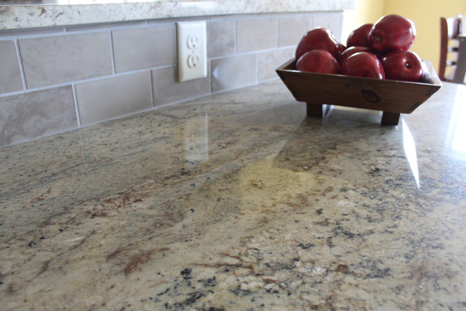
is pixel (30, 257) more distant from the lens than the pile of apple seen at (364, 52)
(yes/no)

no

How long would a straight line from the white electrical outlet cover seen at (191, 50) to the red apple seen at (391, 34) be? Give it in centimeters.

roughly 38.6 centimeters

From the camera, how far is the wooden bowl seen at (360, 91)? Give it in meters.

Roughly 0.974 meters.

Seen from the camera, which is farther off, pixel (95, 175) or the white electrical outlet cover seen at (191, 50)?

I'd go with the white electrical outlet cover seen at (191, 50).

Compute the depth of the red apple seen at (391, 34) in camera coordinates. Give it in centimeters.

It's about 103.7 centimeters away.

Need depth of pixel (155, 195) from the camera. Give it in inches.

Its depth is about 30.7 inches.

